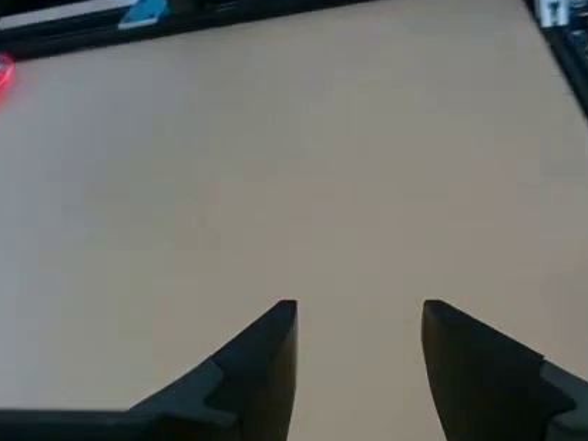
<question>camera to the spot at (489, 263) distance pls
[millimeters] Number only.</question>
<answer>252</answer>
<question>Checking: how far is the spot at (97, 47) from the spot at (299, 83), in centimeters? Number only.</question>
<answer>30.5</answer>
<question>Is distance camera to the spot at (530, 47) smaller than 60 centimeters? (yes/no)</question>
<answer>Yes</answer>
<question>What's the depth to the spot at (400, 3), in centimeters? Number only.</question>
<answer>48.6</answer>
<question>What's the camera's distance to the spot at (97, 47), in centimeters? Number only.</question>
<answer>58.1</answer>
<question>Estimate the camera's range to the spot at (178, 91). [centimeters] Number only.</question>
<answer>46.2</answer>
